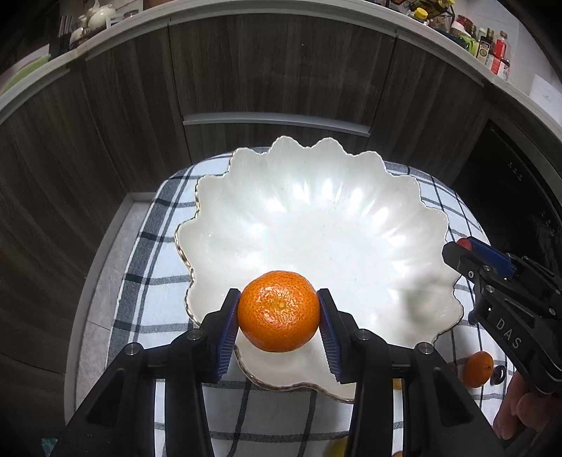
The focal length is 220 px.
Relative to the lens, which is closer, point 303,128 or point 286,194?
point 286,194

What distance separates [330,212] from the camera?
0.269m

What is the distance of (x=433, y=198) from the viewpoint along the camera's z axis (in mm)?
313

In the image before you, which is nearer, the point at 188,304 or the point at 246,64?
the point at 188,304

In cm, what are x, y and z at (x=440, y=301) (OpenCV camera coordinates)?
(16.3, 6.3, 16.6)

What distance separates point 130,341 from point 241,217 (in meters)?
0.183

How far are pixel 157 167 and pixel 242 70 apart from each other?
1.622 ft

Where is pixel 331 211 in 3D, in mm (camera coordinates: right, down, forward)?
(68, -35, 270)

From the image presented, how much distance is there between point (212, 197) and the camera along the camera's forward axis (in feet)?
0.675

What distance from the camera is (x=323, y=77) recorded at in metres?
0.445

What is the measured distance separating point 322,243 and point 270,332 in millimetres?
168

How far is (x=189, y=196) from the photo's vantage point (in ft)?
0.905

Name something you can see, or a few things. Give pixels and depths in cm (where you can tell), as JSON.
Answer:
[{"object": "dark fruit", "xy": [498, 371]}, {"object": "mandarin", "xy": [279, 311], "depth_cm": 9.3}, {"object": "white scalloped bowl", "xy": [316, 225], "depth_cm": 25.7}]

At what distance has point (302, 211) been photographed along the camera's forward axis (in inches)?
10.53

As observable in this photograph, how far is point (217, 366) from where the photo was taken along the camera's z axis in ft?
0.202

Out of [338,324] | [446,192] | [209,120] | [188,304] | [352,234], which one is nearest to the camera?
[338,324]

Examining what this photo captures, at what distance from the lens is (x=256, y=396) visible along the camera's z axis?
6.06 inches

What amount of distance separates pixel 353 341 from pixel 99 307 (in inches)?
37.28
